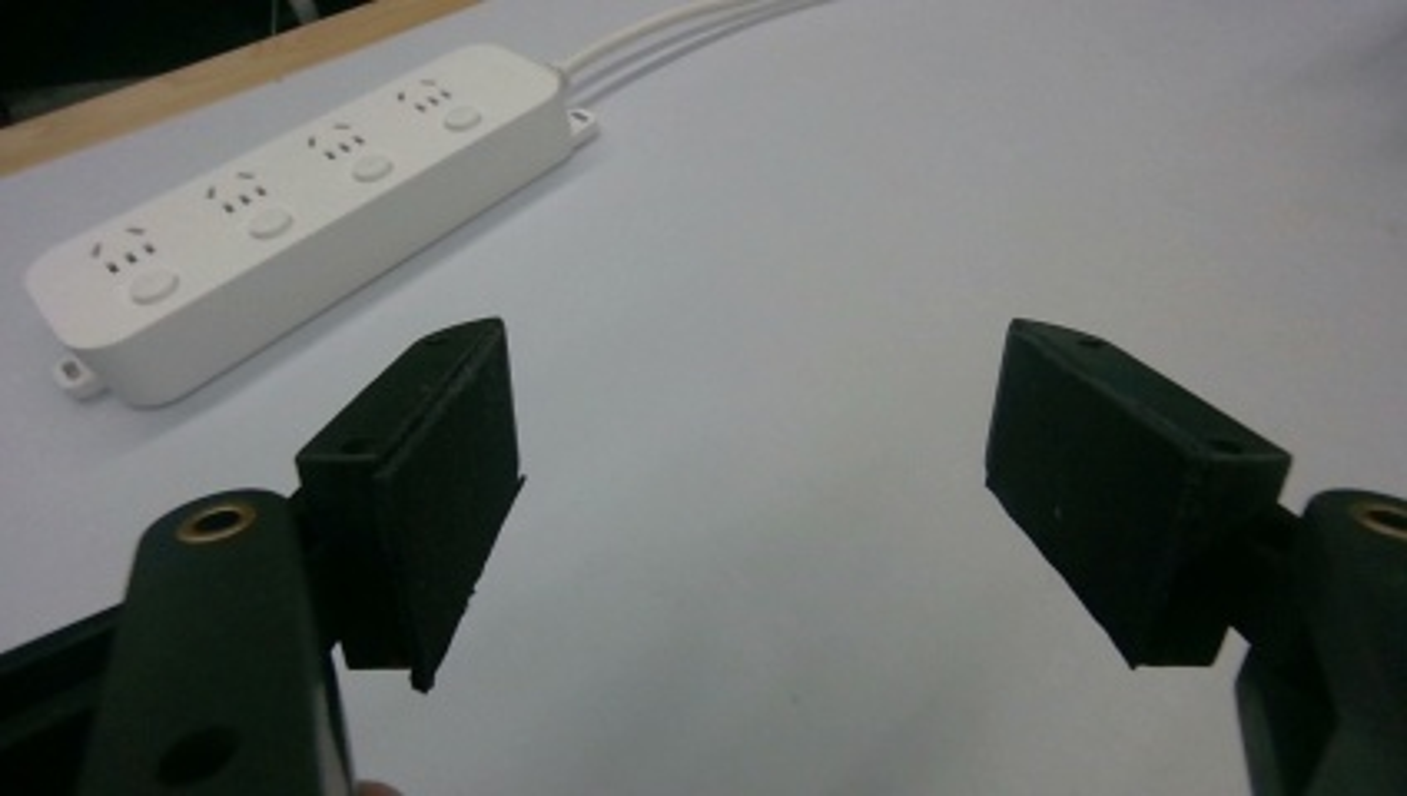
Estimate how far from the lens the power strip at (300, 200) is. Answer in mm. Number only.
263
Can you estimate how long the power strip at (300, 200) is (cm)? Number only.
19.6
